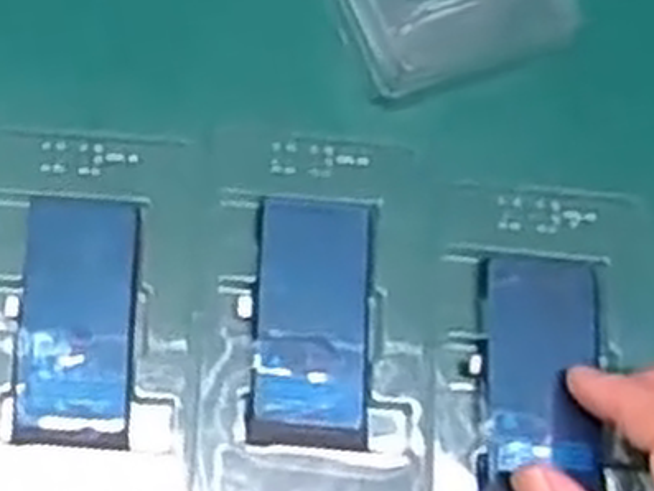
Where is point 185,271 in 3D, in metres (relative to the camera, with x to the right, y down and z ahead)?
(-0.046, 0.008, 0.413)

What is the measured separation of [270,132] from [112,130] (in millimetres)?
52

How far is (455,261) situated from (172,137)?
10.0cm

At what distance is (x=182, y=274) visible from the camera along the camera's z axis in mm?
413

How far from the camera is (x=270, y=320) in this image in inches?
16.37

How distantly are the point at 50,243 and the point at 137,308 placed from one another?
0.04m

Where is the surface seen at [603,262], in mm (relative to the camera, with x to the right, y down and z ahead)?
(86, 5, 441)

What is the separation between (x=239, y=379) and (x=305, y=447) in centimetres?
2.9

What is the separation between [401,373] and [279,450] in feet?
0.15

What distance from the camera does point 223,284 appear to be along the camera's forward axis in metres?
0.41

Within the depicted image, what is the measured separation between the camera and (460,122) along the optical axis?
44.5cm

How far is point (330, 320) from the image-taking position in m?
0.42

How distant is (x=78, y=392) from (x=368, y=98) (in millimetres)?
139

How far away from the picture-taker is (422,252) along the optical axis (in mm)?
431

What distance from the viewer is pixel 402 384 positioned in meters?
0.42

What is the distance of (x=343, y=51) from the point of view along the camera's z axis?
441mm

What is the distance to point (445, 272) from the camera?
432 mm

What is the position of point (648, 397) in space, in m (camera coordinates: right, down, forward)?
(0.089, 0.043, 0.396)
